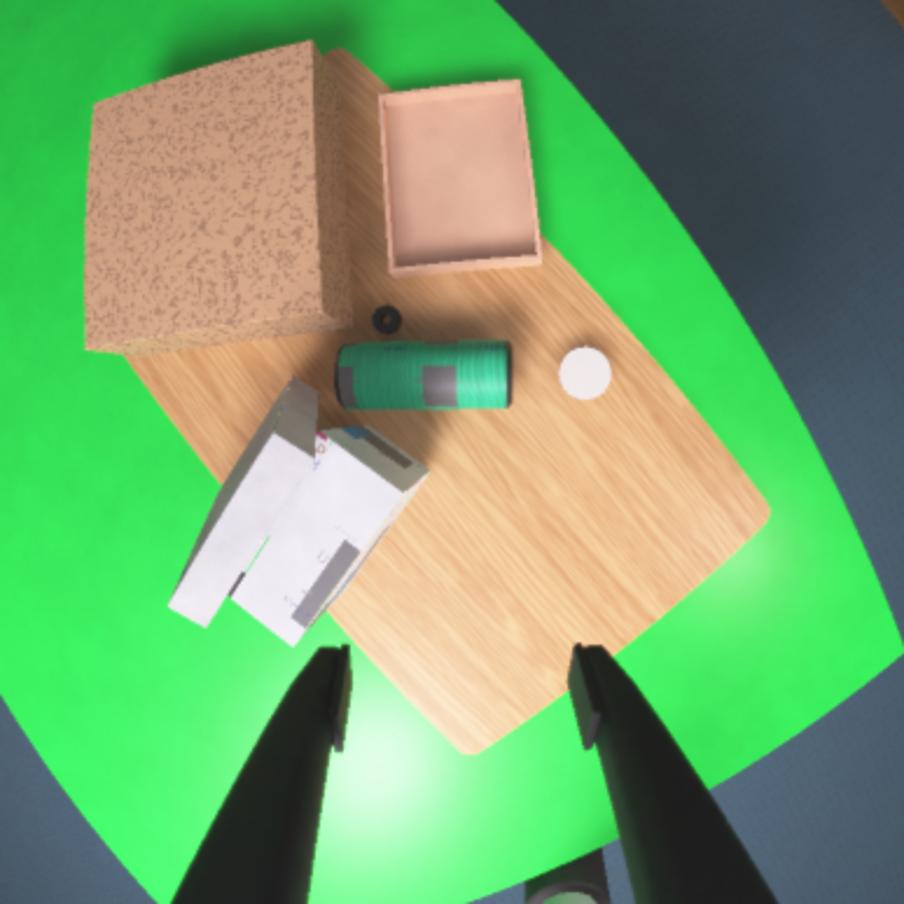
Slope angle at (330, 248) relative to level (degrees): 90
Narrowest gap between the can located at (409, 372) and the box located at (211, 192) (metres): 0.015
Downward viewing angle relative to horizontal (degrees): 83
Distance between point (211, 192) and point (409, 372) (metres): 0.207
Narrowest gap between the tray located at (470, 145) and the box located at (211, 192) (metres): 0.037
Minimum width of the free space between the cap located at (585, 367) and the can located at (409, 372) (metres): 0.037
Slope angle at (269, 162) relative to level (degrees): 0
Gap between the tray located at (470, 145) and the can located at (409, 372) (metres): 0.057
